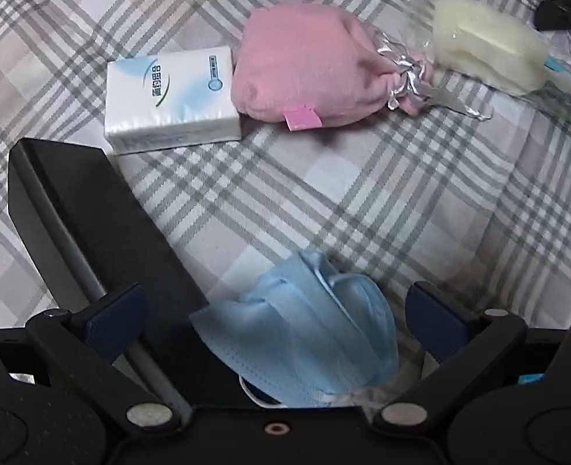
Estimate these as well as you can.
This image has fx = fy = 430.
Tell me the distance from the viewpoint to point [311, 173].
around 23.4 centimeters

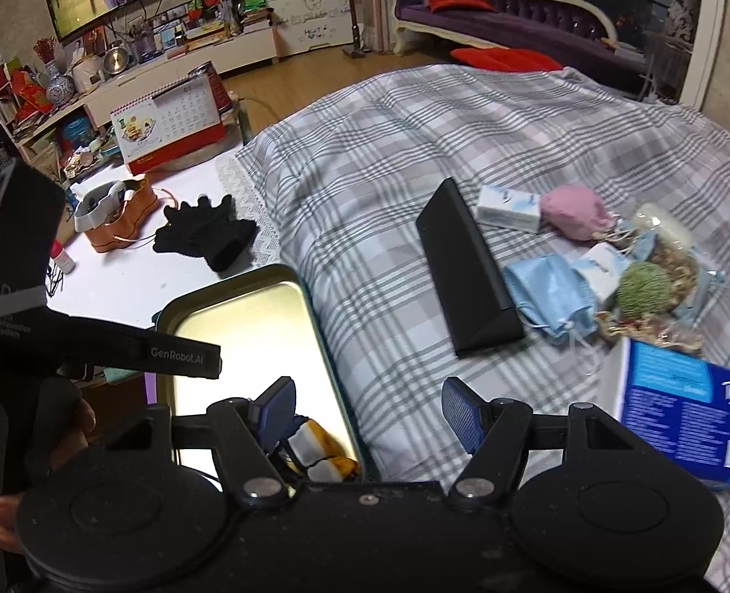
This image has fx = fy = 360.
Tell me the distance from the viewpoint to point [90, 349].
around 11.4 centimeters

